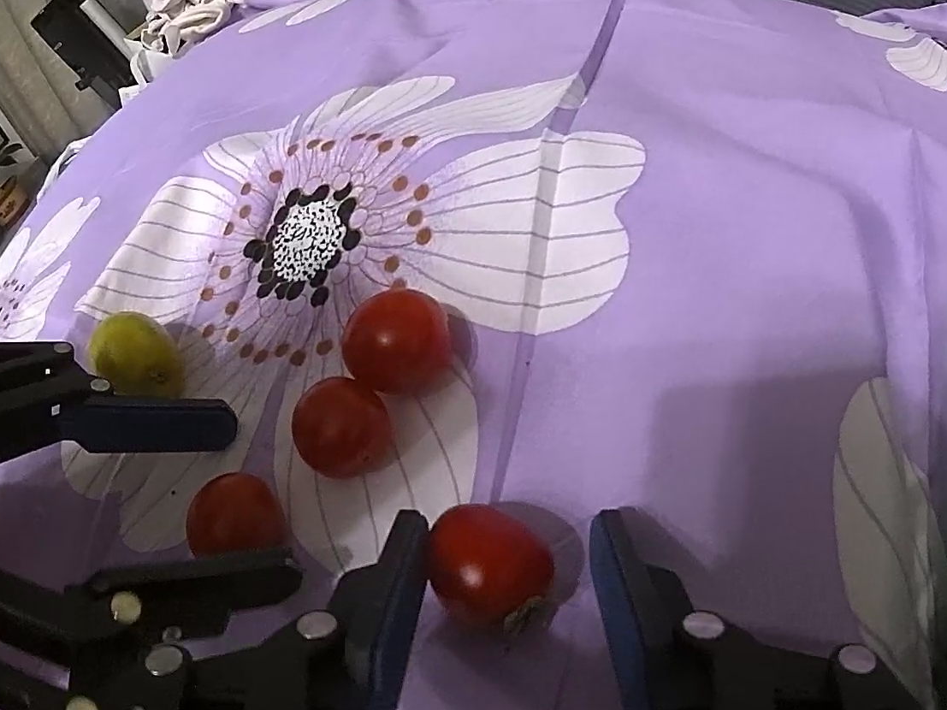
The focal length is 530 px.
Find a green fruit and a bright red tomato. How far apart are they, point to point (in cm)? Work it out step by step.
Green fruit: at (134, 354), depth ~ 15.0 cm
Bright red tomato: at (395, 342), depth ~ 13.9 cm
Gap in the image plane ~ 10.2 cm
Depth gap = 15.0 - 13.9 = 1.1 cm
Total distance = sqrt(gap in the image plane**2 + depth gap**2) = sqrt(10.2**2 + 1.1**2) = 10.3 cm
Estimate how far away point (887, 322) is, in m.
0.138
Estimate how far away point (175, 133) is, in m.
0.284
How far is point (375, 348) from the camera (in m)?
0.140
